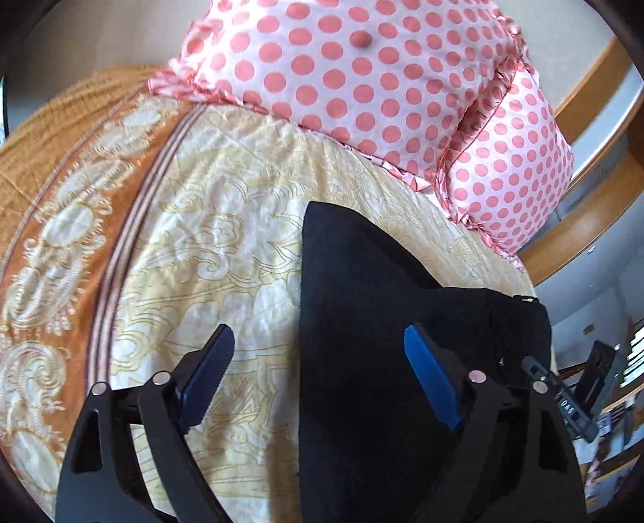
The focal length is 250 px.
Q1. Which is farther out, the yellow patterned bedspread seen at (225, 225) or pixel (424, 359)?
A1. The yellow patterned bedspread seen at (225, 225)

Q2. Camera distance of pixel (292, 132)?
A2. 28.2 centimeters

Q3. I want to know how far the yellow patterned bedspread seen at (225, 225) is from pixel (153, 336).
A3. 8.9 centimeters

